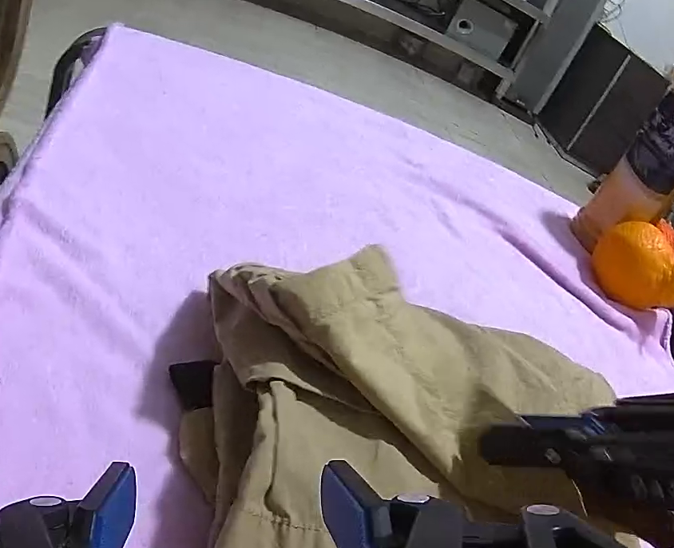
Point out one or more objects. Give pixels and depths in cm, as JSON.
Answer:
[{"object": "table", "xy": [233, 153], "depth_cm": 47.7}]

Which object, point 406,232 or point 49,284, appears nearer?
point 49,284

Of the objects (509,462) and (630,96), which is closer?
(509,462)

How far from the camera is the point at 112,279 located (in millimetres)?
318

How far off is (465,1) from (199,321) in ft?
7.762

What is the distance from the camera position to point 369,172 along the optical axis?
1.831 feet

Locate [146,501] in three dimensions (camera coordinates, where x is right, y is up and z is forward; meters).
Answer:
(-0.080, -0.097, 0.233)

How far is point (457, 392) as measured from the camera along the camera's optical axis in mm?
298

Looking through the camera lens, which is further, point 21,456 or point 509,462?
point 509,462

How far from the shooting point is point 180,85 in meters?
0.531

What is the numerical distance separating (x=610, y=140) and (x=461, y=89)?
689mm

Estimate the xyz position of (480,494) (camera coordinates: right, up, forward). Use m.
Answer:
(0.069, -0.099, 0.258)

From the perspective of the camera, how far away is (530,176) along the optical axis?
6.708ft

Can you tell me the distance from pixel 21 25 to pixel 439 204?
1.331ft

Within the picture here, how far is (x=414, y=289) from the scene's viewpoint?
1.469 ft

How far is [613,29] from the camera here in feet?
7.979

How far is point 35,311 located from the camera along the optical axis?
0.278 meters

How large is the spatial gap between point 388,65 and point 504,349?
2084mm
